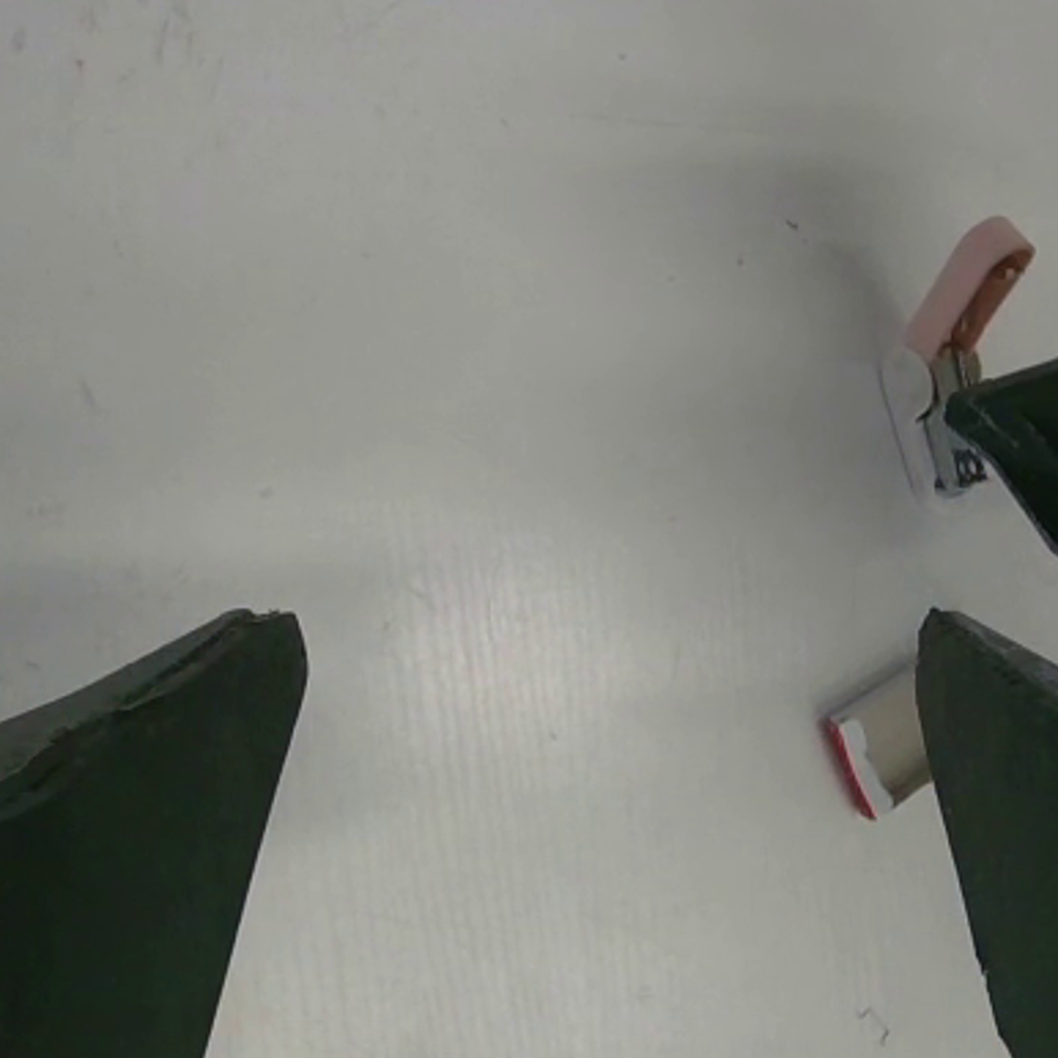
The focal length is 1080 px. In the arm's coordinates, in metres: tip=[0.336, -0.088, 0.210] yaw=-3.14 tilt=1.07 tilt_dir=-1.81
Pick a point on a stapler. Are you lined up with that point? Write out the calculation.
Stapler: pixel (979, 291)
Where the gripper would land, going straight down: (354, 641)
Offset right in the picture ≈ 0.193 m
Offset up in the picture ≈ 0.118 m
Picture right, in the arm's axes = (cos(yaw), sin(yaw)) = (cos(-3.14), sin(-3.14)) = (-1.000, -0.002)
Picture up, in the arm's axes = (-sin(yaw), cos(yaw)) = (0.002, -1.000)
Move = offset right * picture right + offset up * picture up = 0.193 * (-1.000, -0.002) + 0.118 * (0.002, -1.000) = (-0.193, -0.118) m
New position = tip + move = (0.336, -0.088) + (-0.193, -0.118) = (0.143, -0.206) m
Length of the move = sqrt((-0.193)^2 + (-0.118)^2) = 0.226 m
Lined up (within 0.02 m)? 0.226 >= 0.02, so no
